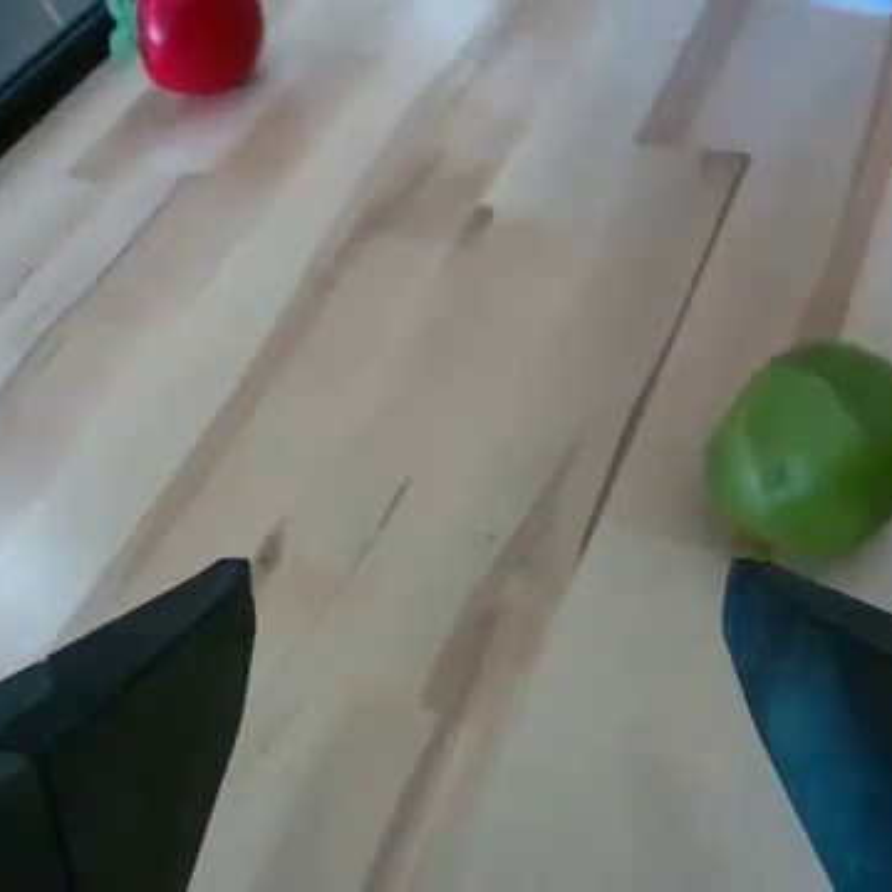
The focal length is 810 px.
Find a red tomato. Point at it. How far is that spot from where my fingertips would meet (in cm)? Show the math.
Where the fingertips would meet: at (494, 595), depth ~ 11.0 cm
Red tomato: at (201, 35), depth ~ 36.1 cm
Ahead = object depth - fingertip depth = 36.1 - 11.0 = 25.1 cm
Right of the fingertips ~ -10.9 cm
Down from the fingertips ~ -20.9 cm
Straight-line distance = sqrt(ahead**2 + right**2 + down**2) = sqrt(25.1**2 + (-10.9)**2 + (-20.9)**2) = 34.4 cm
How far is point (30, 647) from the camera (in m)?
0.234
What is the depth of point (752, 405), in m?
0.176
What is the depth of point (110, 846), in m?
0.068
